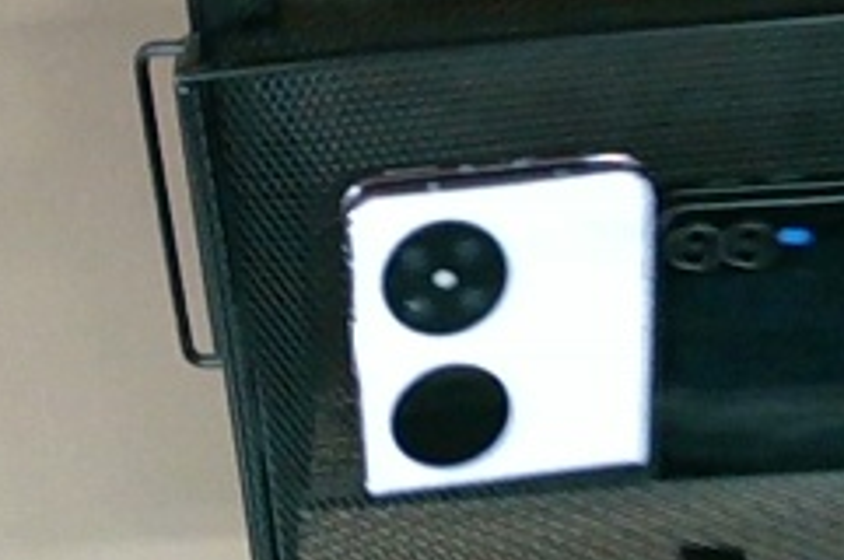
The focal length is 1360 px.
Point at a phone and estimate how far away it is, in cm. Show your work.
Pixel: (502, 281)
Edge pixels: (353, 337), (653, 311)
Size in the image = √((653 - 353)² + (337 - 311)²) = 301 px
Actual size ≈ 7.5 cm
Depth = focal length · actual size / size in the image = 1360 · 7.5 / 301 = 33.9 cm
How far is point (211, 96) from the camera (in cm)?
32.2
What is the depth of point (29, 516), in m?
0.530
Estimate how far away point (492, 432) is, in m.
0.349
